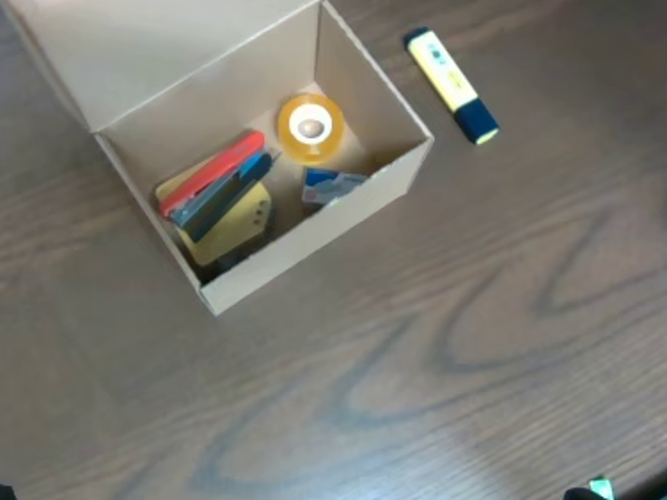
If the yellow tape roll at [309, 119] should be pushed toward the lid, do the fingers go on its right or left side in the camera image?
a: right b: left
a
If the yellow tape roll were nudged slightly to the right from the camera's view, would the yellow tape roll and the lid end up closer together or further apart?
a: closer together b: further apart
b
